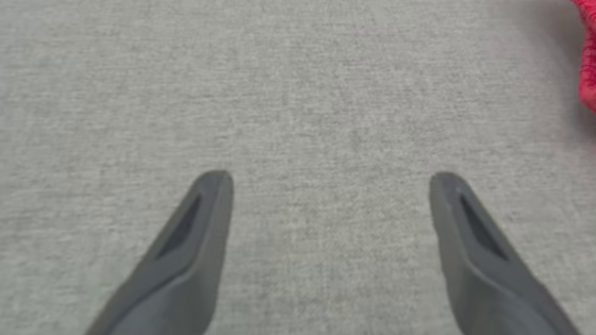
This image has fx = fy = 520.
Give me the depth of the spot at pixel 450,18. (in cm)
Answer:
20.4 centimeters
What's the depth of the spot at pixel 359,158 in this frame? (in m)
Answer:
0.151 meters
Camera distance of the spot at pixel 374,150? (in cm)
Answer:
15.4 centimeters
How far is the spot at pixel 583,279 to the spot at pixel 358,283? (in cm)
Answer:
5.7 centimeters
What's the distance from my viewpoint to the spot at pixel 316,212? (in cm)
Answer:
13.9 centimeters
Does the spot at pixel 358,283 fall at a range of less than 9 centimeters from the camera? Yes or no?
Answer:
No
